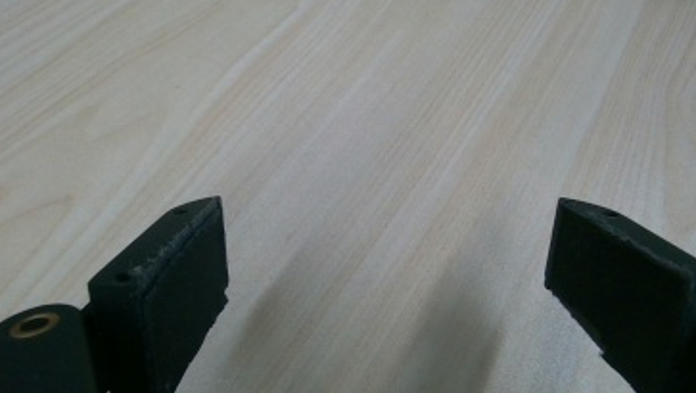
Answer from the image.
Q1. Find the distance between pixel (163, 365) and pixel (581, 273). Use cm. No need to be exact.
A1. 8

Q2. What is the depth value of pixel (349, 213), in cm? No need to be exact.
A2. 13

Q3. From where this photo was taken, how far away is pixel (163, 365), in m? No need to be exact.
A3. 0.07

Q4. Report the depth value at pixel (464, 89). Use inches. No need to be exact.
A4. 6

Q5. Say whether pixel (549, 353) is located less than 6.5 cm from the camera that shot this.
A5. No.

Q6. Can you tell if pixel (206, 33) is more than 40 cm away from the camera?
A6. No.

